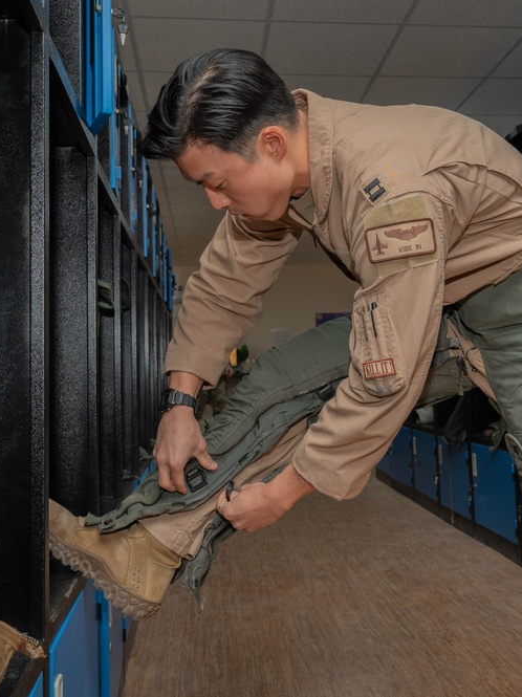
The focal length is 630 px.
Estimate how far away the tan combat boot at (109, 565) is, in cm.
105.8
